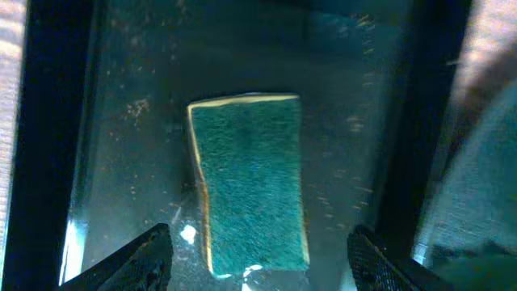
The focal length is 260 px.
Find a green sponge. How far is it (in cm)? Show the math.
Location: (245, 125)
Edges: (242, 95), (255, 268)
Size in pixels = √((255 - 242)² + (268 - 95)²) = 173 px
True size ≈ 8.7 cm
Distance = focal length × true size / size in pixels = 260 × 8.7 / 173 = 13.1 cm
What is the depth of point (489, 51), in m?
0.166
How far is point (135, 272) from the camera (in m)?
0.073
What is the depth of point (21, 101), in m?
0.102
